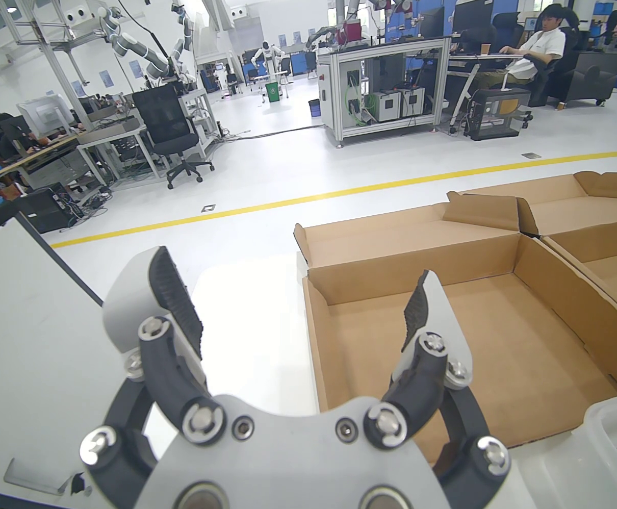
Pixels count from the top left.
Question: The spot at x=229, y=177 or the spot at x=275, y=143, which one's closer?
A: the spot at x=275, y=143 B: the spot at x=229, y=177
Answer: B

Question: The spot at x=497, y=211 is how far from the spot at x=229, y=177?
A: 4.99 m B: 9.03 m C: 16.35 m D: 2.76 m
Answer: D

Question: From the camera, how far is the spot at x=544, y=142?
A: 2.39 m B: 5.06 m C: 10.68 m
Answer: A

Question: what is distance between the spot at x=101, y=146 and the spot at x=89, y=231
A: 1.52 m B: 2.92 m
Answer: A

Question: What depth does the camera see the spot at x=89, y=231 at?
A: 2.26 m B: 4.22 m
Answer: A

Question: What's nearer the camera in this picture, the spot at x=272, y=94 or the spot at x=497, y=211?
A: the spot at x=497, y=211 B: the spot at x=272, y=94
Answer: A

